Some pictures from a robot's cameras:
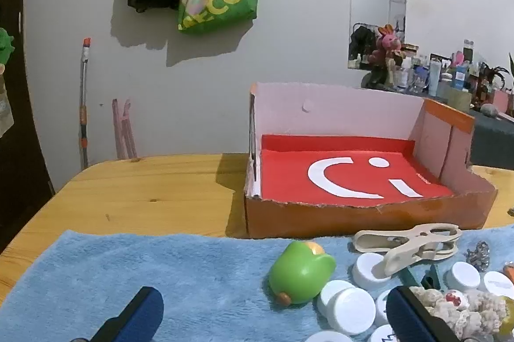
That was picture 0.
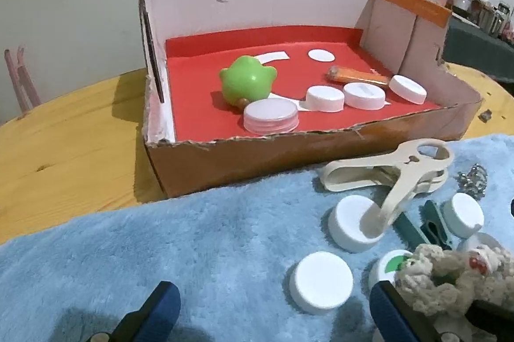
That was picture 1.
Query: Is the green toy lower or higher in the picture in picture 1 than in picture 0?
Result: higher
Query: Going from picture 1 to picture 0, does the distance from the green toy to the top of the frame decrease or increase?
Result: increase
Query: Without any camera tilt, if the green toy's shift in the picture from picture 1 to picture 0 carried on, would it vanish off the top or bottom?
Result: bottom
